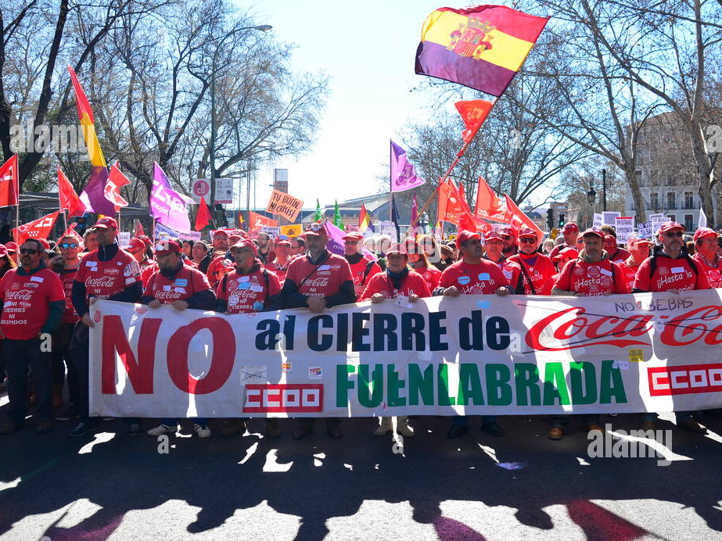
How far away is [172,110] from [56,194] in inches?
266

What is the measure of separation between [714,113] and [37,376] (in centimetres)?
2832

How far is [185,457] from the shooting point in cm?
589

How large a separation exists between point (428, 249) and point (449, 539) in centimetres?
581

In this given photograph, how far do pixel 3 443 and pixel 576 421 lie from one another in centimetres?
545

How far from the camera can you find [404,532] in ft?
13.7

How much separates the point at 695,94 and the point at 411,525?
20.1m

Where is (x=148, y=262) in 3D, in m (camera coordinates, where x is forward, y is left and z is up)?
(9.68, 2.98, 0.11)

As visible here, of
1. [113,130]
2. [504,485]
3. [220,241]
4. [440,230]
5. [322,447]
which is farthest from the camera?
[113,130]

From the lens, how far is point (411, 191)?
67.9m

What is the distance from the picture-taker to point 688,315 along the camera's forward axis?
20.5ft

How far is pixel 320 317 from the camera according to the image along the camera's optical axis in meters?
6.54

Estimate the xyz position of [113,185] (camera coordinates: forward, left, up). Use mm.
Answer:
(13103, 4669, 1606)

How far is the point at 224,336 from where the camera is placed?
649 centimetres

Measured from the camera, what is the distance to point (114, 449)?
6215 millimetres

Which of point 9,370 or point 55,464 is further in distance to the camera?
point 9,370

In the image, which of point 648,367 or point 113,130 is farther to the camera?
point 113,130

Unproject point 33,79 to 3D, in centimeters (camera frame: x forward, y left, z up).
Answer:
(3449, 1617, 946)

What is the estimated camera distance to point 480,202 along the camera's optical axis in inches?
613

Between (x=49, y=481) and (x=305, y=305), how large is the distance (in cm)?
263

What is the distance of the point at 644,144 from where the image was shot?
2915 cm

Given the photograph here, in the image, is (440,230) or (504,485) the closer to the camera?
(504,485)

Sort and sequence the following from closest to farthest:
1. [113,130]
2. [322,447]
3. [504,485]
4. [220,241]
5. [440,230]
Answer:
[504,485]
[322,447]
[220,241]
[440,230]
[113,130]
